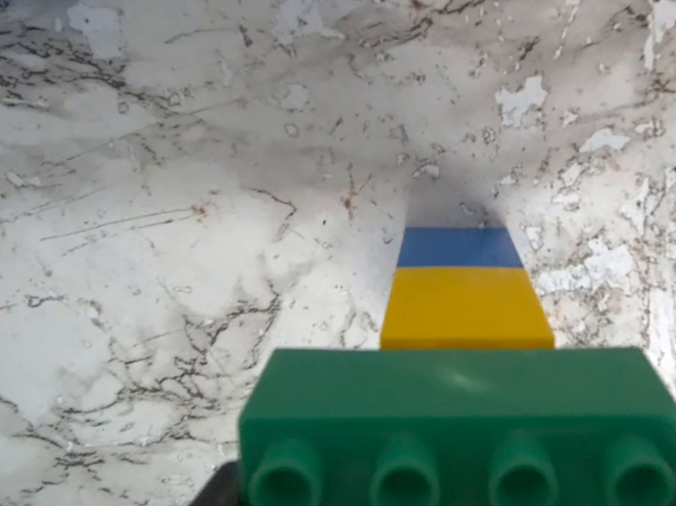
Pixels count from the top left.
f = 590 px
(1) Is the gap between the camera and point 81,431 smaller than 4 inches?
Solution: no
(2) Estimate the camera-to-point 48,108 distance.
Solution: 7.5 inches
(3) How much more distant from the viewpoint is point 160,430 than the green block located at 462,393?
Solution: 4.9 inches
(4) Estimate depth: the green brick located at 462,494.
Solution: 3.4 inches
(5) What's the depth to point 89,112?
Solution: 7.5 inches
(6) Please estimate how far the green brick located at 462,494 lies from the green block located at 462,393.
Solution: 0.5 inches
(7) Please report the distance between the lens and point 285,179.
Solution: 7.3 inches
